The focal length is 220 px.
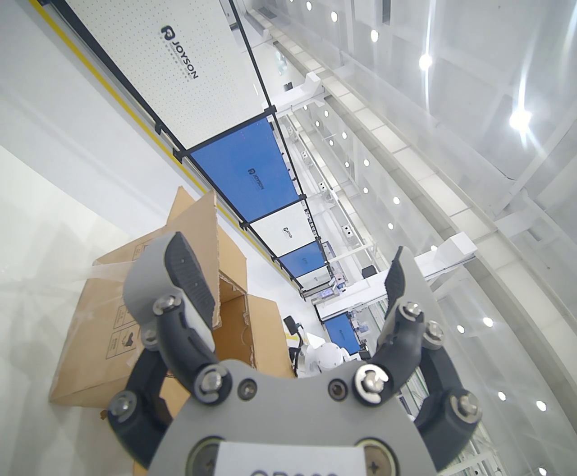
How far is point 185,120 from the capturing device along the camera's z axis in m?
2.085

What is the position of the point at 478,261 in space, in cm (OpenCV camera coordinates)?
(654.3, 82.1, 736.5)

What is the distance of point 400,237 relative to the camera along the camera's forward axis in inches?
388.92

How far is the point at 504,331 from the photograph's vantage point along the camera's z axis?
686.5 centimetres

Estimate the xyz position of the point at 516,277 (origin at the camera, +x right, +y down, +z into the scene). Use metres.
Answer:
(7.104, 1.260, 6.393)

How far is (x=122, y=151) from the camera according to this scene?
1492 millimetres

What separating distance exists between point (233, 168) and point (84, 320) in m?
2.635

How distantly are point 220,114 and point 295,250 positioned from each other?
3.228 metres

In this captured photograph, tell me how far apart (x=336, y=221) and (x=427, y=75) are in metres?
6.256

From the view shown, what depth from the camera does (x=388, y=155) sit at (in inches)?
370.75

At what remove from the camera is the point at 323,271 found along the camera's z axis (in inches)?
251.01

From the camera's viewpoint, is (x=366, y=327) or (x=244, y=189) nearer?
(x=244, y=189)

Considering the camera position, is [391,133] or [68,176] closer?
[68,176]

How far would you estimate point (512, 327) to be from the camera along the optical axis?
6501mm

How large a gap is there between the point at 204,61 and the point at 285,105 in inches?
371.44

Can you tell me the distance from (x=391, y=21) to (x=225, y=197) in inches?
351.45

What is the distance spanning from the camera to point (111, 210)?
3.963ft

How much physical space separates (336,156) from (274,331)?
12091 mm

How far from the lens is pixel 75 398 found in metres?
0.248

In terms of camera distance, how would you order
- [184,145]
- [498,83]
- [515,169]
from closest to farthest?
[184,145] < [498,83] < [515,169]

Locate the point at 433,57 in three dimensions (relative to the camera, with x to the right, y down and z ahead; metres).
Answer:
(4.433, -5.776, 6.394)

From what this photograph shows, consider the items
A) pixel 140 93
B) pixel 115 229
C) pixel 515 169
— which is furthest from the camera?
pixel 515 169

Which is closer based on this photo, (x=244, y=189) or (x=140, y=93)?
(x=140, y=93)
